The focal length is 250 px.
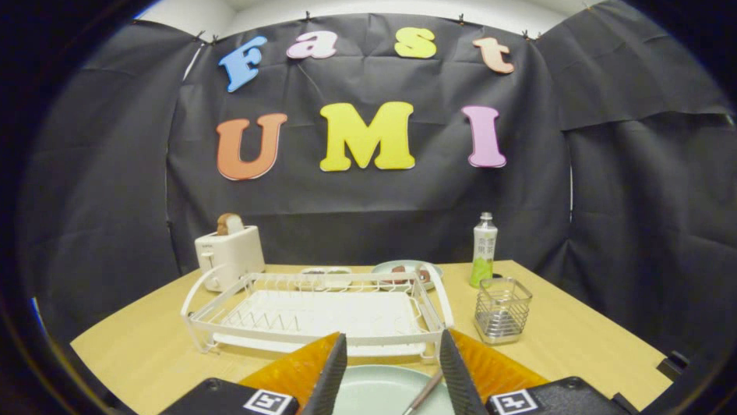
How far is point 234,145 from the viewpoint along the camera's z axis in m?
0.88

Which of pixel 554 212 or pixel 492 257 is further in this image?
pixel 554 212

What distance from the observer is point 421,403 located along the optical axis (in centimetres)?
18.2

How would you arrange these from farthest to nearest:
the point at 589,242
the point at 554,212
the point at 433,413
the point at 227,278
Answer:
the point at 554,212 → the point at 589,242 → the point at 227,278 → the point at 433,413

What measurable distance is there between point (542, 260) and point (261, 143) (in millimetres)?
1286

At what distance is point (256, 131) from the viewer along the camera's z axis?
0.89 metres

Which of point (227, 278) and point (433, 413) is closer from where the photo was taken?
point (433, 413)

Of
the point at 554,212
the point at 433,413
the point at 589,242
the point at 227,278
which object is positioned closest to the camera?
the point at 433,413

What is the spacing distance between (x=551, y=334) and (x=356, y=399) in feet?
1.14

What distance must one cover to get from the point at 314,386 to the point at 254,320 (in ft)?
1.33

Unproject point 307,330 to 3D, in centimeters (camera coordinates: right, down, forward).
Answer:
(-11.0, 23.3, 36.9)

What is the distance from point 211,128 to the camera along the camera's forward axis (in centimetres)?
86.0

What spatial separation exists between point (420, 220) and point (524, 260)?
1.635 ft

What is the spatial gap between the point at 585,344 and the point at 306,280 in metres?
0.58

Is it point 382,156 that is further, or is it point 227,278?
point 382,156

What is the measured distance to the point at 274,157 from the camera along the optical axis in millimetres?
895

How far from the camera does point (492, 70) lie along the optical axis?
894 millimetres

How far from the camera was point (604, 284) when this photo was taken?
590 millimetres

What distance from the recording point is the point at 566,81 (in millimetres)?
747

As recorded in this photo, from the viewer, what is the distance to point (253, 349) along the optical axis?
0.30 m

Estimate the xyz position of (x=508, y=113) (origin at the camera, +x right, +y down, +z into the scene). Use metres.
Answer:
(0.571, -0.483, 0.877)

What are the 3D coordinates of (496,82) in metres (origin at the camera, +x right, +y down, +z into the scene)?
(0.548, -0.681, 0.894)

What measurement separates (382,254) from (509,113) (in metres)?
0.86
